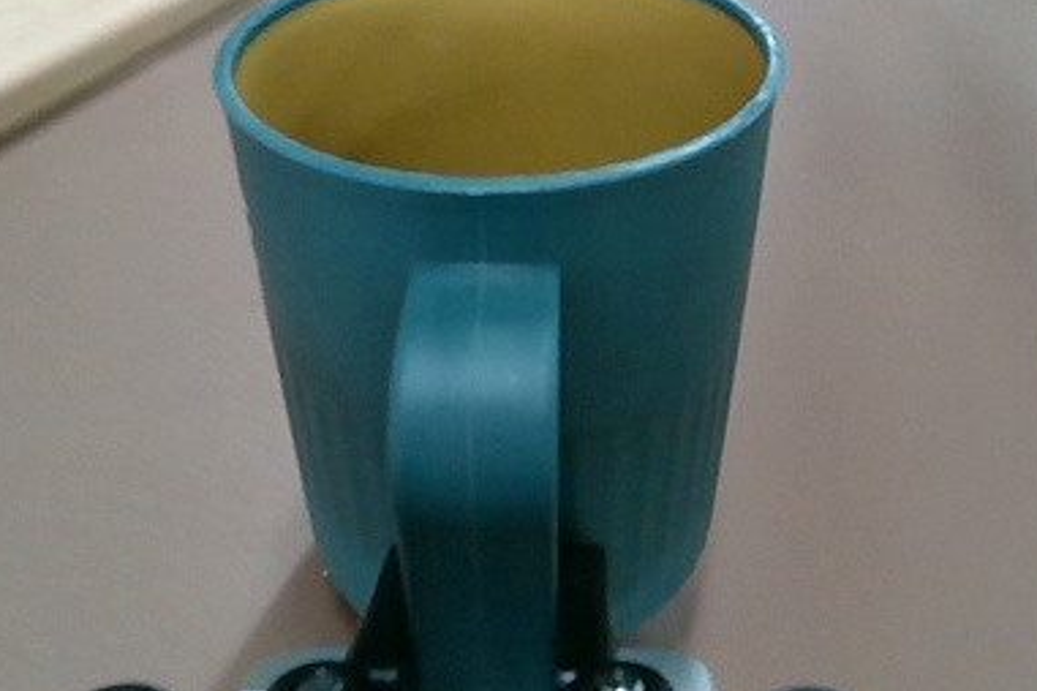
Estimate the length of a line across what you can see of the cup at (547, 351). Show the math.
Physical span: about 6.8 cm
Endpoints: (285, 408), (740, 310)
Span in pixels = sqrt((740 - 285)^2 + (408 - 310)^2) = 465 px
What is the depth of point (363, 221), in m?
0.125
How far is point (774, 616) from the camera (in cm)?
22.3
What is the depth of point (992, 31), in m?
0.653
